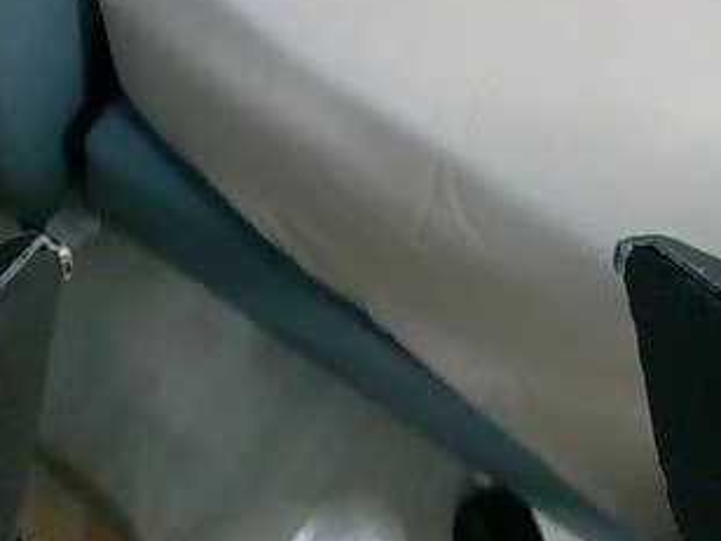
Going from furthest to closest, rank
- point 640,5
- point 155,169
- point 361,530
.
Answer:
1. point 361,530
2. point 155,169
3. point 640,5

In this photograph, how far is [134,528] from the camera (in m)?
0.662

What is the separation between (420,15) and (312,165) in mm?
89

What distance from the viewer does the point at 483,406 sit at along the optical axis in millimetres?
490

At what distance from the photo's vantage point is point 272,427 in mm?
699

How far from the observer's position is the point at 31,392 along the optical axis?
9.4 cm

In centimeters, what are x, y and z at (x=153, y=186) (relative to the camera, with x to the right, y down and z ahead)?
(-11.7, -4.7, 52.7)

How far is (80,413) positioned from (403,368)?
25.4 centimetres

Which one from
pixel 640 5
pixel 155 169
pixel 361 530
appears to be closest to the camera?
pixel 640 5

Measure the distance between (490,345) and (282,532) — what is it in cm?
31.5

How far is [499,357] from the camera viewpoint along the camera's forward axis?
1.414 ft

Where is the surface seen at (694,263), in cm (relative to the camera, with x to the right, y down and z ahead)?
(3.4, -0.1, 10.2)

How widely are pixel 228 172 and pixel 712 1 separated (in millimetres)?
223

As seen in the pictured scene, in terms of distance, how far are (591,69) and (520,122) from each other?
0.100ft

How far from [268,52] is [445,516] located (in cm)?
45.4

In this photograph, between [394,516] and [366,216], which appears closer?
[366,216]

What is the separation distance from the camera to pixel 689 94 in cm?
33.1

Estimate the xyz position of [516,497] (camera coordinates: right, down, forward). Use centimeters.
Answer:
(11.0, 16.1, 71.2)

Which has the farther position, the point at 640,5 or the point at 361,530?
the point at 361,530

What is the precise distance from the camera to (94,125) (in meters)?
0.517

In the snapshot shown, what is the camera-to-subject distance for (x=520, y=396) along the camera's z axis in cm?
45.0

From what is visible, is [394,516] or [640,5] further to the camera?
[394,516]

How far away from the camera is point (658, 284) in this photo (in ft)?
0.347
